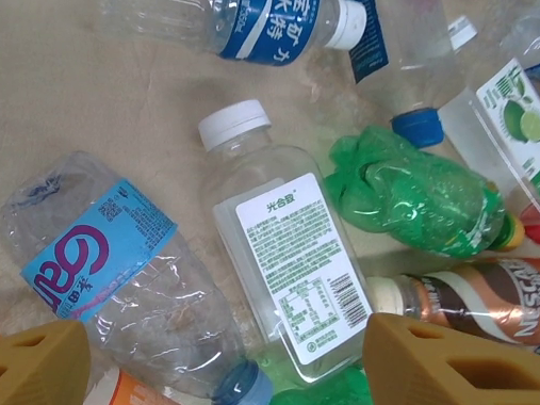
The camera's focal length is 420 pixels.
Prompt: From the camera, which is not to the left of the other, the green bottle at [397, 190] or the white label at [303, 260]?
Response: the green bottle

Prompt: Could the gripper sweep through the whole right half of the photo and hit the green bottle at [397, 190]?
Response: yes

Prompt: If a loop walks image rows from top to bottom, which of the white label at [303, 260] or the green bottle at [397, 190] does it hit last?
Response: the white label

